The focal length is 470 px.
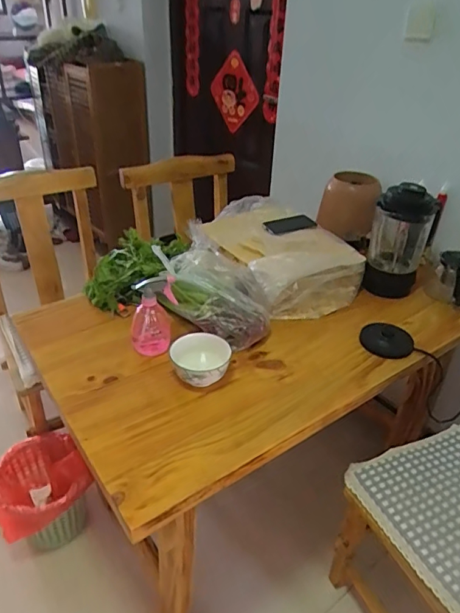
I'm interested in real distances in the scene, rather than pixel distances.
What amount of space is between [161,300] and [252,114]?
5.387 ft

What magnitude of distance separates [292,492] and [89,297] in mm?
1341

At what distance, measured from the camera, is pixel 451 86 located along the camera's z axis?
1493 mm

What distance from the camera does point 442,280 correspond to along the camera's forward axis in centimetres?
133.9

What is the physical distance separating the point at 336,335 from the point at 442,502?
45.5 centimetres

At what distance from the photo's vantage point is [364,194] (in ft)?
5.104

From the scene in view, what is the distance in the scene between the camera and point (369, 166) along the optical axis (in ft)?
5.761

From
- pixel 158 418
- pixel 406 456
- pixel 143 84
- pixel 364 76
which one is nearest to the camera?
pixel 158 418

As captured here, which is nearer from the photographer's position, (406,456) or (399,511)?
(399,511)

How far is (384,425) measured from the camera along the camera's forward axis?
6.443 ft

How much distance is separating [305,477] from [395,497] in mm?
988

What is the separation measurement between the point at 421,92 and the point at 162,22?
155.3 cm

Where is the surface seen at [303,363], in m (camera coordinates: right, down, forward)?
(0.169, 0.131, 1.064)

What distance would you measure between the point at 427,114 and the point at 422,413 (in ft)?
3.285

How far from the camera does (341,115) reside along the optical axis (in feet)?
5.554

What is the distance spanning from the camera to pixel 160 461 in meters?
0.822

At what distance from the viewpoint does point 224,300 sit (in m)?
1.101

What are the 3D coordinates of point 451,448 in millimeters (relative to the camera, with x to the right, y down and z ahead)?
(582, 373, 1225)

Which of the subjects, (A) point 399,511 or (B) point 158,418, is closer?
(B) point 158,418

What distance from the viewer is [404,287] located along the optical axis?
1335mm

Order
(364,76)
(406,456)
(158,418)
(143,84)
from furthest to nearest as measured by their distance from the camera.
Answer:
(143,84)
(364,76)
(406,456)
(158,418)

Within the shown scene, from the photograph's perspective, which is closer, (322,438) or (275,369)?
(275,369)

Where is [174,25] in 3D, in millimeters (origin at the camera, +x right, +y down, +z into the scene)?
(-299, -1511, 2507)
